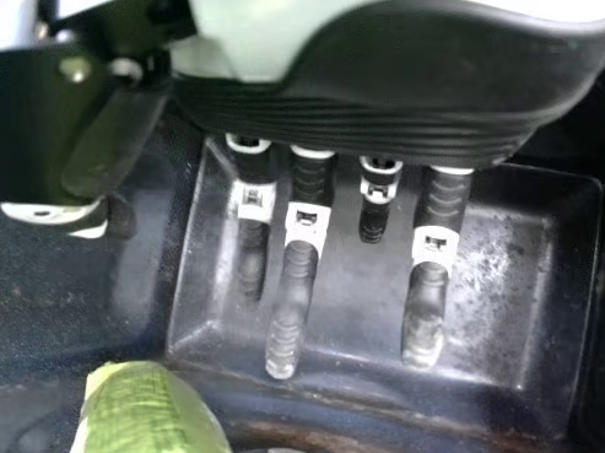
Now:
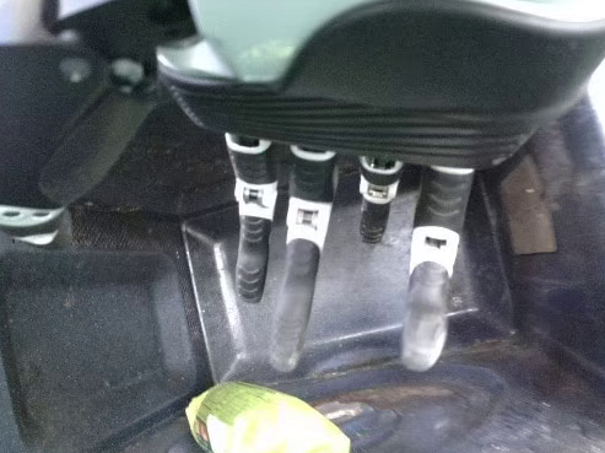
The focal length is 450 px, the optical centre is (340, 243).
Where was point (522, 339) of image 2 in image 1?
[571, 452]
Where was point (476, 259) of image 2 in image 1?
[551, 327]
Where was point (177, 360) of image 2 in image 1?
[129, 297]
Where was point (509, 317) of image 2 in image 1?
[563, 416]
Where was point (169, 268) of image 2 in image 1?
[167, 181]
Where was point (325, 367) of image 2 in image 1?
[308, 382]
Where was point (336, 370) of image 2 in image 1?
[320, 392]
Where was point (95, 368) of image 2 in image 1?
[6, 265]
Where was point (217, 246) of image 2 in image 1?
[240, 181]
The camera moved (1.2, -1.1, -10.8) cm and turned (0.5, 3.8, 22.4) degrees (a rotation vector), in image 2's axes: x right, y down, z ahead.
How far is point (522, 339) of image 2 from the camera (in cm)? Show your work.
In image 1: (571, 452)
Lens distortion: too large to triangulate
Depth by eye: about 32.8 cm
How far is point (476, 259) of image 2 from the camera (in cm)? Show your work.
In image 1: (551, 327)
Lens distortion: too large to triangulate
Depth by eye: about 39.8 cm
